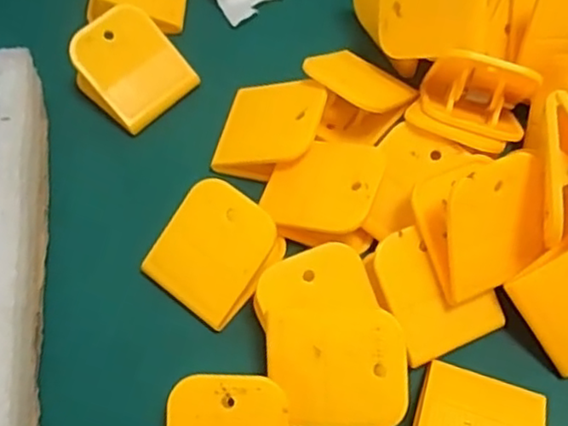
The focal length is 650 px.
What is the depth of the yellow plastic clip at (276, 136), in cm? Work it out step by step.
Opposite edges: (286, 82), (254, 180)
True size ≈ 5.0 cm
Size in pixels = √((286 - 254)² + (180 - 82)²) = 103 px
Depth = focal length × true size / size in pixels = 650 × 5.0 / 103 = 31.6 cm
